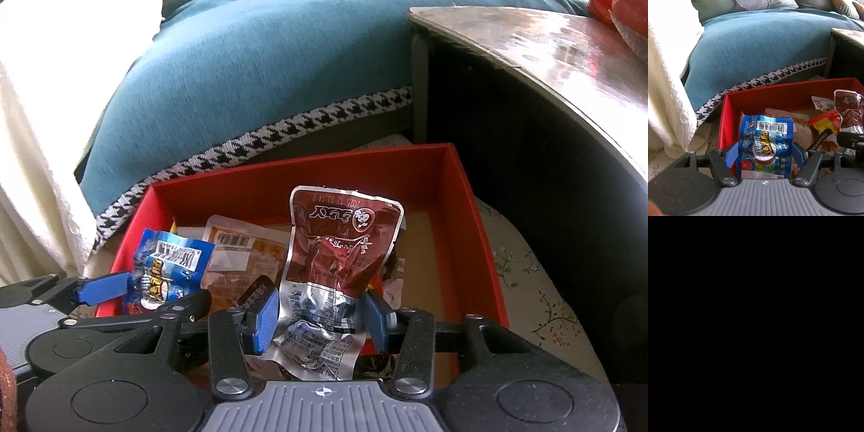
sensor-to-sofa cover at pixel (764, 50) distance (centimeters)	20
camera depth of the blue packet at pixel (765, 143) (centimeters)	14
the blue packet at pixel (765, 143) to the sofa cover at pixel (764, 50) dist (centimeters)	16
